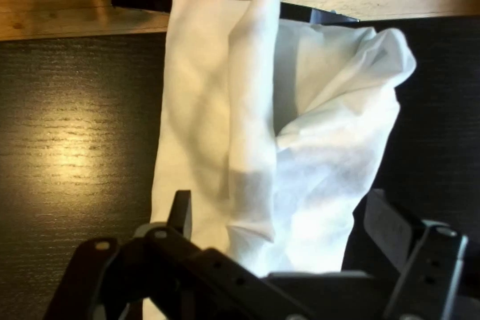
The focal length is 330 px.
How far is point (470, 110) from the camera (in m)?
0.245
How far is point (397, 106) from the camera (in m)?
0.192
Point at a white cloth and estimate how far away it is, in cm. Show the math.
Pixel: (281, 106)
Opposite edges: (161, 111), (378, 165)
Apparent span = sqrt((378 - 161)**2 + (165 - 111)**2) = 224 px
Actual span ~ 15.0 cm
Depth = focal length * actual span / apparent span = 330 * 15.0 / 224 = 22.1 cm
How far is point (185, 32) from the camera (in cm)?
22.4
